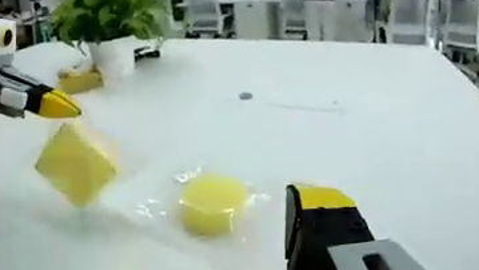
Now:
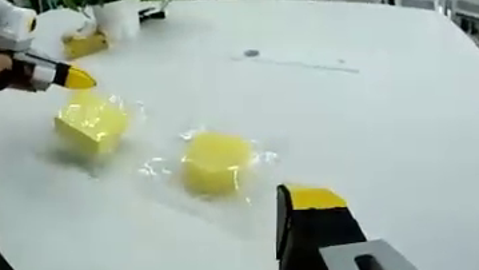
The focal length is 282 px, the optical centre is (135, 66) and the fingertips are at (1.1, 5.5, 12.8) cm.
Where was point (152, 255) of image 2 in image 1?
out of view
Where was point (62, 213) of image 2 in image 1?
[54, 251]
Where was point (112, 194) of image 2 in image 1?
[106, 235]
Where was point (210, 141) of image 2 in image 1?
[206, 183]
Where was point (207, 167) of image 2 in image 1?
[203, 209]
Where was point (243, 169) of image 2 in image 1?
[238, 211]
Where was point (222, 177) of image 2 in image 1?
[218, 219]
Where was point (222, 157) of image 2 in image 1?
[218, 199]
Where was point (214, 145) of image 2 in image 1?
[210, 187]
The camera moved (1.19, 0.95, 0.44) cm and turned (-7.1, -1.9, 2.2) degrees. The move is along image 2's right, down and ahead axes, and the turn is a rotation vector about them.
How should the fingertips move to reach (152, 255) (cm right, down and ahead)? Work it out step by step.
Same point in image 1: out of view, so can't triangulate
Depth by eye: about 22.6 cm
Right of the camera: about 1.7 cm
Down from the camera: about 18.2 cm
Offset = (right, down, depth) - fingertips = (1.7, 18.2, 22.6) - (1.1, 5.5, 12.8) = (0.6, 12.7, 9.8) cm
Would closing now pinch that exact spot? no
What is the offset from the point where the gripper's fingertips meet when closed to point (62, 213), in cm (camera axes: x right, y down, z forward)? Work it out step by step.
Same point in image 1: (54, 251)
Lens distortion: too large to triangulate
Depth by eye: about 29.6 cm
Right of the camera: about -8.7 cm
Down from the camera: about 17.5 cm
Offset = (right, down, depth) - fingertips = (-8.7, 17.5, 29.6) - (1.1, 5.5, 12.8) = (-9.8, 12.0, 16.8) cm
Would closing now pinch that exact spot? no
